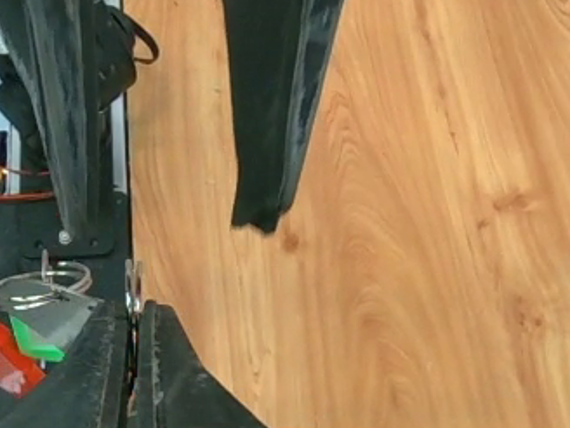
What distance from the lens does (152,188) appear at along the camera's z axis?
0.557 metres

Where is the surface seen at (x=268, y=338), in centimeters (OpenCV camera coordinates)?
(-1.3, 8.6, 52.4)

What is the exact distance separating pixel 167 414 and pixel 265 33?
0.068 metres

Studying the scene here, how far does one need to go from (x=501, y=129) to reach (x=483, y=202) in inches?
2.60

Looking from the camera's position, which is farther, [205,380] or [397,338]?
[397,338]

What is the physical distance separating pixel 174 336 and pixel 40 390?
0.099 ft

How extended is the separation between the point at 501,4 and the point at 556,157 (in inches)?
5.72

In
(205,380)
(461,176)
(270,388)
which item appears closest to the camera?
(205,380)

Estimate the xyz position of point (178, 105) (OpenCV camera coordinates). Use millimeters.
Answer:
(-86, -86, 590)

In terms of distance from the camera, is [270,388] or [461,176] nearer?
[270,388]

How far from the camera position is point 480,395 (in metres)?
0.531

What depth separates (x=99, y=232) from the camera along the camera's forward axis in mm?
526

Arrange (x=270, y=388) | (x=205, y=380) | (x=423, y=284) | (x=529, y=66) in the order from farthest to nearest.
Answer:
(x=529, y=66) → (x=423, y=284) → (x=270, y=388) → (x=205, y=380)

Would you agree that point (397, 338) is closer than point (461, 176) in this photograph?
Yes

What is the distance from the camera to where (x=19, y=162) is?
54.2 cm

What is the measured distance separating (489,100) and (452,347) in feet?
0.675

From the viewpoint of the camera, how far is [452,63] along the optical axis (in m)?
0.641

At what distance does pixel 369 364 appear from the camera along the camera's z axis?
528 mm

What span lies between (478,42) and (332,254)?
0.752 feet

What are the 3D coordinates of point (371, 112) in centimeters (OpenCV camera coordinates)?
(6.4, -7.9, 61.1)

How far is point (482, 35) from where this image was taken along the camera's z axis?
0.656m

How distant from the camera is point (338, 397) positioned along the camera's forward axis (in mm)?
515

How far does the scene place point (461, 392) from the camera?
0.531m
